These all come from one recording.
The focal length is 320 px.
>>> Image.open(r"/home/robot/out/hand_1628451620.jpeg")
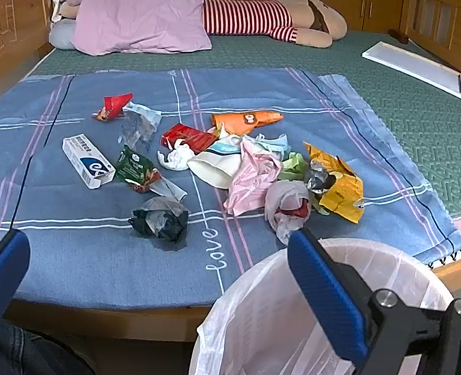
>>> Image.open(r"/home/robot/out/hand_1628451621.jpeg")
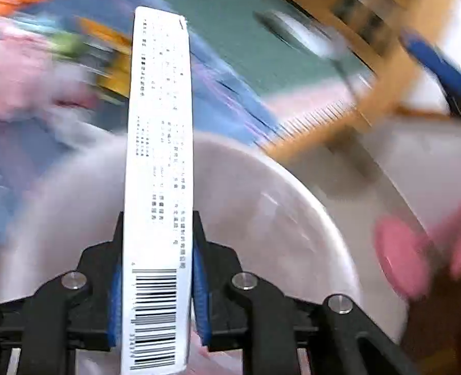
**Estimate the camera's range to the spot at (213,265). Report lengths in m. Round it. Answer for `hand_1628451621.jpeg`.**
Depth: 0.09 m.

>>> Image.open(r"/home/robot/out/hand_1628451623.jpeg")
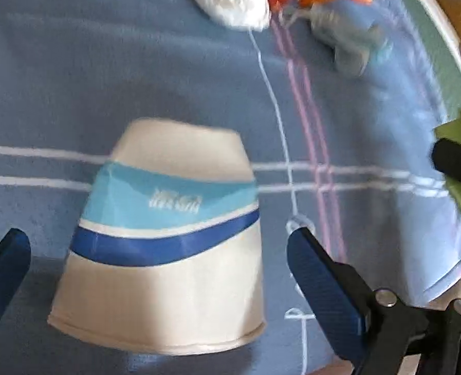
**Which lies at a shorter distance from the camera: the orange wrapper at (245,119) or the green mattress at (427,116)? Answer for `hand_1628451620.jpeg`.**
Closer: the orange wrapper

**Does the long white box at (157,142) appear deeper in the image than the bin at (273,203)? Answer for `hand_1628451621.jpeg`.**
No

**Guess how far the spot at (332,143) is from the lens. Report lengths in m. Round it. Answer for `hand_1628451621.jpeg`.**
1.42 m or so.

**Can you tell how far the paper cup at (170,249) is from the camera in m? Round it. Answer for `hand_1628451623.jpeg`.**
That's 0.10 m.

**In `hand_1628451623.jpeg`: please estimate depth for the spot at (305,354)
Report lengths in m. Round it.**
Maybe 0.18 m.

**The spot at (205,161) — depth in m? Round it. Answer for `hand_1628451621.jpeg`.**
I'd say 0.29 m.

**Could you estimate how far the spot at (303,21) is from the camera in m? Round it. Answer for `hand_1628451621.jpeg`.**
The camera is 1.16 m from the spot at (303,21).

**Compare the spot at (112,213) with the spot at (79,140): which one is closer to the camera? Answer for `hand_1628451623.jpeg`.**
It's the spot at (112,213).

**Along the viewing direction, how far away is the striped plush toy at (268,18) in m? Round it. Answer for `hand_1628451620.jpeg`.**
About 1.20 m.

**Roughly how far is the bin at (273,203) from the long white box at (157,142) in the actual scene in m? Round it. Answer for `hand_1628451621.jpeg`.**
It's about 0.23 m.

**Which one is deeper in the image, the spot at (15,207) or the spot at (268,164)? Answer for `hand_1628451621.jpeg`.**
The spot at (268,164), by depth.

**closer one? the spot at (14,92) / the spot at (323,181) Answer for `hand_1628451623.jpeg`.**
The spot at (14,92) is nearer.

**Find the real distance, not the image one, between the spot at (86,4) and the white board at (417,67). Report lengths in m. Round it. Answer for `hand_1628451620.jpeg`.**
Roughly 1.41 m in a straight line.

